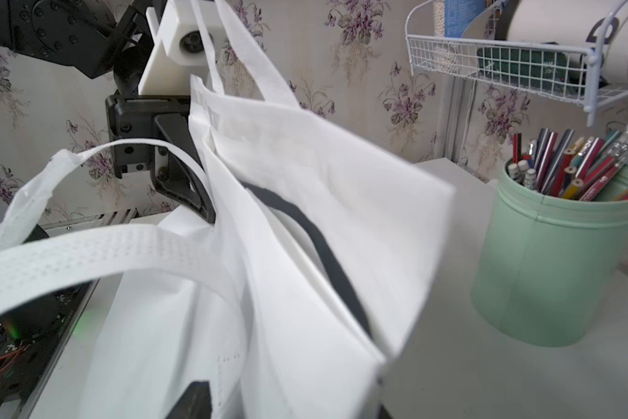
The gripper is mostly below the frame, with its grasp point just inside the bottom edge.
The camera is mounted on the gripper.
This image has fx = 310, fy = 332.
With the gripper as reference, the green pen cup seen at (555, 243) sits to the right.
The remaining forward travel before the fingers are even with the green pen cup seen at (555, 243) is 16.9 centimeters.
